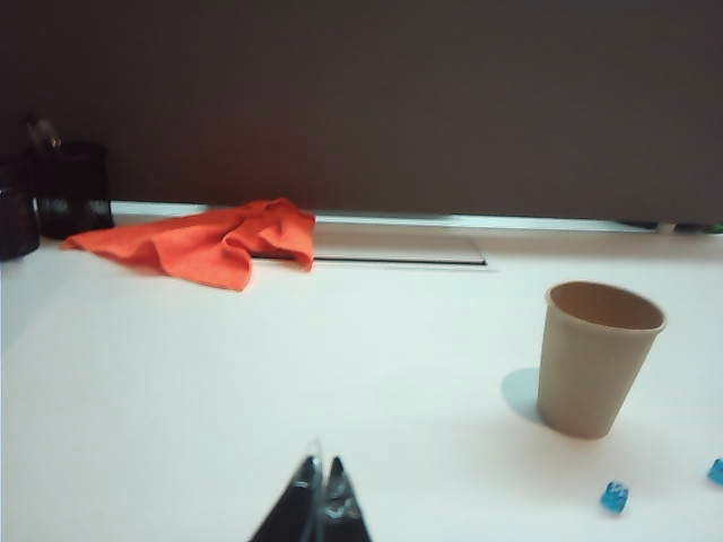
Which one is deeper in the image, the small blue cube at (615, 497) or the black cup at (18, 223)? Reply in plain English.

Of the two, the black cup at (18, 223) and the small blue cube at (615, 497), the farther is the black cup.

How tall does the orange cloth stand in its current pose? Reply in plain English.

The orange cloth rises 3.5 cm from the table.

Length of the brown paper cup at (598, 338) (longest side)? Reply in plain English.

The real-world length of the brown paper cup at (598, 338) comes to approximately 10.9 cm.

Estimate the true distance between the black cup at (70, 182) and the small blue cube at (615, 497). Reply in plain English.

A string stretched from the black cup at (70, 182) to the small blue cube at (615, 497) would measure 61.7 cm.

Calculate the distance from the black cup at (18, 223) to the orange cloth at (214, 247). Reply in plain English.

The black cup at (18, 223) and the orange cloth at (214, 247) are 20.3 cm apart.

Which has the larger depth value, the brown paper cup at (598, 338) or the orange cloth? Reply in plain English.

Of the brown paper cup at (598, 338) and the orange cloth, the one farther from the camera is the orange cloth.

